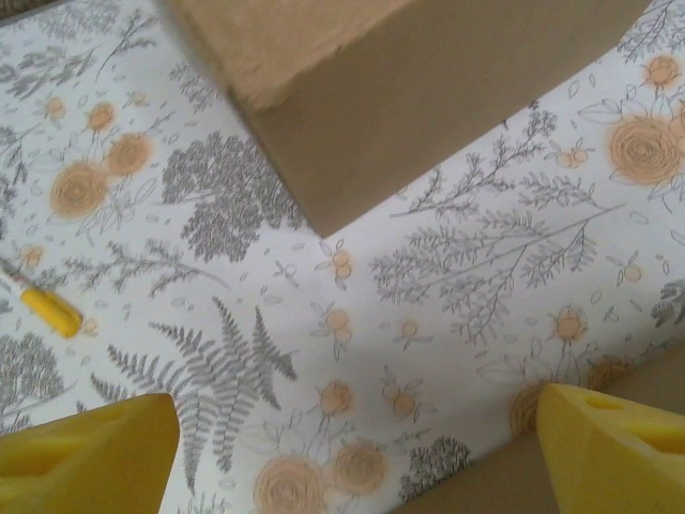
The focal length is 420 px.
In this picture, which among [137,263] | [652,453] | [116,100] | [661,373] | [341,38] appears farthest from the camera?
[116,100]

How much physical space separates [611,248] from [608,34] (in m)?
0.12

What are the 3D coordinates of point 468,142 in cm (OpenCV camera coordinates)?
(7.6, -7.2, 25.9)

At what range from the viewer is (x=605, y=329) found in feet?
0.77

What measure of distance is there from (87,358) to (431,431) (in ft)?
0.70

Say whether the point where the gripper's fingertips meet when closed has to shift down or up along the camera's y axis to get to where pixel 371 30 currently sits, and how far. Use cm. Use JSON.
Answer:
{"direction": "up", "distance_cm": 9.1}

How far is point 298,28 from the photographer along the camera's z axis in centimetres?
10.3

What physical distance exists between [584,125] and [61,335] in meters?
0.36

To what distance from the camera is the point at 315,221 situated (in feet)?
0.72

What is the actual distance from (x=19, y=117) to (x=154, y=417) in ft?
1.06

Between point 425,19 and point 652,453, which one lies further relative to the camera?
point 425,19

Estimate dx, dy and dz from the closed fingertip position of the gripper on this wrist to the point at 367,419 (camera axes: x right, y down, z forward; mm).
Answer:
(10, 57, 142)

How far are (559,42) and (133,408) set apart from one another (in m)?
0.23

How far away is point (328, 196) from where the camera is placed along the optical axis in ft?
0.65

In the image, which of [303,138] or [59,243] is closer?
[303,138]

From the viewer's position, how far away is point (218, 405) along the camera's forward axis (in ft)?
0.81

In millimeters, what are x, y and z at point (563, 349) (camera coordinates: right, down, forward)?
(123, 52, 234)

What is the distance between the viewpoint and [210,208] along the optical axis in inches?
10.69

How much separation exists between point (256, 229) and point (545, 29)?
185 mm

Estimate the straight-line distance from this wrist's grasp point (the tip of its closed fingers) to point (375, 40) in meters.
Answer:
0.09

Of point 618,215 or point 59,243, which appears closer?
point 618,215

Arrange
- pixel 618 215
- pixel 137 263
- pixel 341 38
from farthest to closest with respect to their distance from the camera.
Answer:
pixel 137 263
pixel 618 215
pixel 341 38

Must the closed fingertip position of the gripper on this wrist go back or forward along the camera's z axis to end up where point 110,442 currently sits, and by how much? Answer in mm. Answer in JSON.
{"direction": "back", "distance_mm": 23}

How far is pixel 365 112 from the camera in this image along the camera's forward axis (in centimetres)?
14.1

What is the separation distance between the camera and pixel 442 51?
0.442 feet

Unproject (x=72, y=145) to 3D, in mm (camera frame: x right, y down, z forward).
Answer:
(-194, -80, 291)

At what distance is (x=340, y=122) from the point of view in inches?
5.39
